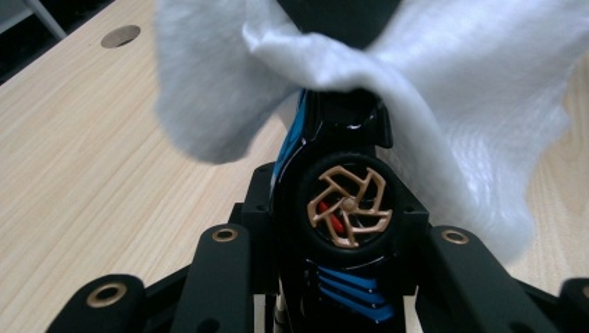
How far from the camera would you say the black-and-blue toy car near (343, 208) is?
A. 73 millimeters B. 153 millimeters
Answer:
A
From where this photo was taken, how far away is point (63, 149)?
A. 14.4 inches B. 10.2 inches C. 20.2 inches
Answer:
B
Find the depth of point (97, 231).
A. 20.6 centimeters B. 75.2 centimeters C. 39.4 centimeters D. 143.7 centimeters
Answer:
A
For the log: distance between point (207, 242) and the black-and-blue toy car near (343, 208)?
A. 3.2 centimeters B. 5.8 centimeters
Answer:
A
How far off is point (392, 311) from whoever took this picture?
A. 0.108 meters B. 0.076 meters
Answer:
B
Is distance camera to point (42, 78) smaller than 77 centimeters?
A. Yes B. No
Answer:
A
